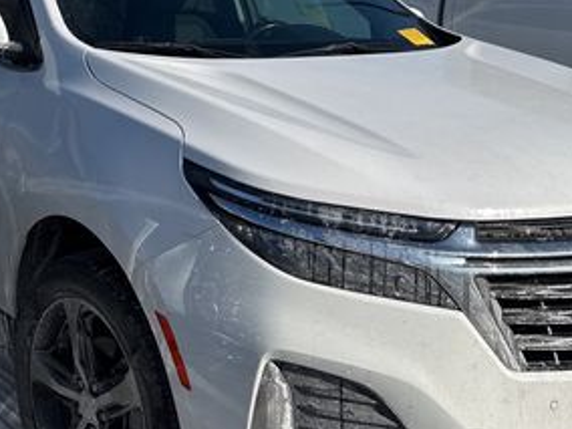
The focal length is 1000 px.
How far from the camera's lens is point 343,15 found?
3.65 m

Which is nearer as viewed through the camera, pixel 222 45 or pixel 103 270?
pixel 103 270

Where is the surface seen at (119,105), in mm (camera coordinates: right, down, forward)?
(-431, -282, 2567)

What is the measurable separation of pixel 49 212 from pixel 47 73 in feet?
1.46

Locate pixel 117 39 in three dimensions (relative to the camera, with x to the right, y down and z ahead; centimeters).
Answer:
(-51, -53, 299)

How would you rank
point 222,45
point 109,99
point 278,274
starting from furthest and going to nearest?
point 222,45, point 109,99, point 278,274

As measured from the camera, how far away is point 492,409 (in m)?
2.18

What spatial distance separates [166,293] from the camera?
7.41 feet

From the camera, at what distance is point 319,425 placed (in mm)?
2166

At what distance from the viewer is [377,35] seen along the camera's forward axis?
3570mm

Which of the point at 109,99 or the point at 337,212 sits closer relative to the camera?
the point at 337,212

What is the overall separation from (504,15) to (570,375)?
13.4ft

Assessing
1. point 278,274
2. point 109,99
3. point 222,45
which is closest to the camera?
point 278,274

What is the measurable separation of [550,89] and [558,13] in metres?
2.77

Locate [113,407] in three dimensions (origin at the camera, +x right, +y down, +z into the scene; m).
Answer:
(-0.44, 0.49, 2.56)

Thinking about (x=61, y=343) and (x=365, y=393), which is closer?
(x=365, y=393)

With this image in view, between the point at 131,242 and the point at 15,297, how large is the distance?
0.75 meters

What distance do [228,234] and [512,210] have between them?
623 millimetres

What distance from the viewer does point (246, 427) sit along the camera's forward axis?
7.09 ft

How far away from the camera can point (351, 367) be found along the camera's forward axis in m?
2.12

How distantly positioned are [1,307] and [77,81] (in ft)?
2.58

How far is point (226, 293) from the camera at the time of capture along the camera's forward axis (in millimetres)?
2156

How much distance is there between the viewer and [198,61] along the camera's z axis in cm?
289
